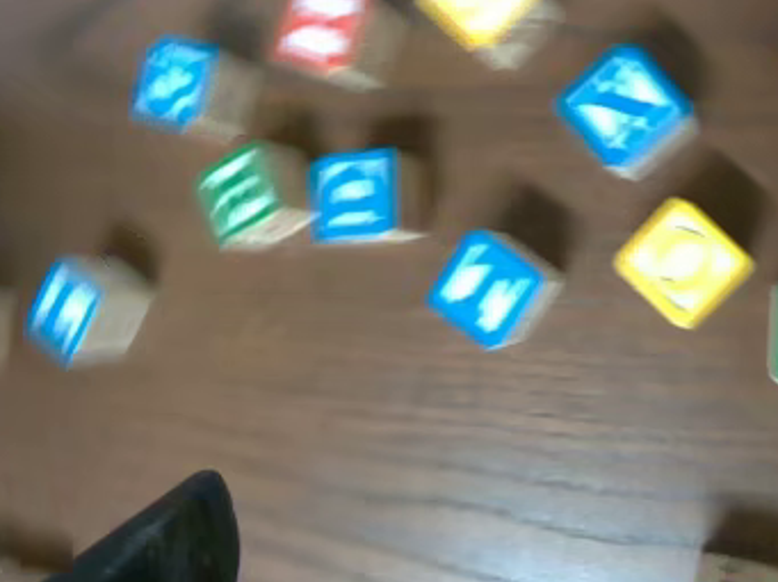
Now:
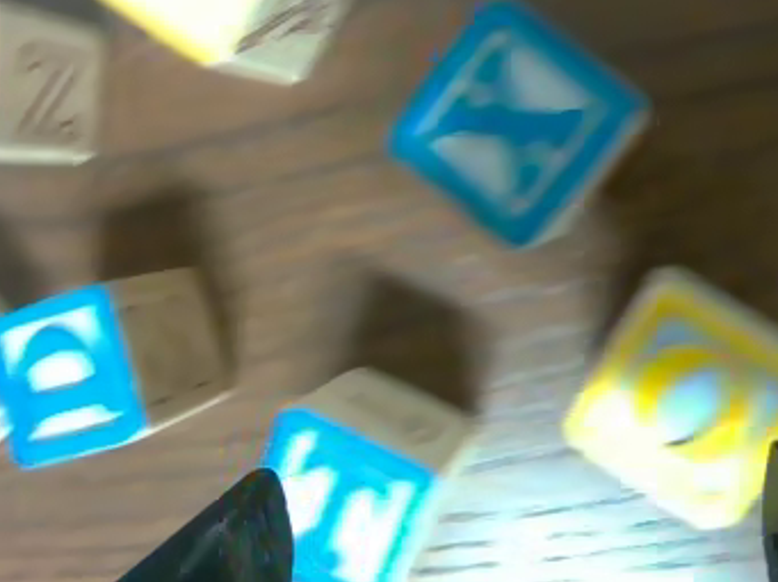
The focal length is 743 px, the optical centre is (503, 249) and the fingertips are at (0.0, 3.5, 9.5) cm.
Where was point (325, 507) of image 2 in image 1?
[480, 285]
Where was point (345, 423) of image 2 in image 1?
[505, 244]
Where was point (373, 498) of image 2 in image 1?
[507, 284]
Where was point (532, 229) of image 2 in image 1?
[619, 157]
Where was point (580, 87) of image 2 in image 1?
[662, 94]
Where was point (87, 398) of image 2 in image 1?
[366, 206]
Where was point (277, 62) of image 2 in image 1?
[499, 56]
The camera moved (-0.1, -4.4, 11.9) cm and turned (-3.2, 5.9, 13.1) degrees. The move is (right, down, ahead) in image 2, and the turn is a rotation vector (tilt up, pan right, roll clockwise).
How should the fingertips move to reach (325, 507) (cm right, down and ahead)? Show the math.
In image 1: (480, 285)
Lens distortion: small
With the camera's turn undone = (480, 285) rotated by (3.2, -5.9, -13.1) degrees = (408, 257)
Shift in y = 257 - 507 = -250 px
Pixels from centre = 257 - 249 = 8 px
Depth = (focal length * move down - pixels from centre * move ahead) / shift = (743 * (-4.4) - 8 * 11.9) / (-250) = (-3269.2 - 95.2) / (-250) = -3364.4 / (-250) = 13.5 cm
Right of the camera = (x - centre x) * depth / focal length = (325 - 503) * 13.5 / 743 = -3.2 cm
Down from the camera = (y - centre y) * depth / focal length = (507 - 249) * 13.5 / 743 = 4.7 cm
From the fingertips = (right, down, depth) - fingertips = (-3.2, 4.7, 13.5) - (0.0, 3.5, 9.5) = (-3.2, 1.2, 4.0) cm
If I closed now, would that point be between the fingertips? no
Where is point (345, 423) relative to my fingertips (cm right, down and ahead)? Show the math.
In image 1: (505, 244)
Lens distortion: small
With the camera's turn undone = (505, 244) rotated by (3.2, -5.9, -13.1) degrees = (423, 211)
Shift in y = 211 - 423 = -212 px
Pixels from centre = 211 - 249 = -38 px
Depth = (focal length * move down - pixels from centre * move ahead) / shift = (743 * (-4.4) - (-38) * 11.9) / (-212) = (-3269.2 - (-452.2)) / (-212) = -2817 / (-212) = 13.3 cm
Right of the camera = (x - centre x) * depth / focal length = (345 - 503) * 13.3 / 743 = -2.8 cm
Down from the camera = (y - centre y) * depth / focal length = (423 - 249) * 13.3 / 743 = 3.1 cm
From the fingertips = (right, down, depth) - fingertips = (-2.8, 3.1, 13.3) - (0.0, 3.5, 9.5) = (-2.8, -0.4, 3.8) cm
If I closed now, would that point be between the fingertips? no
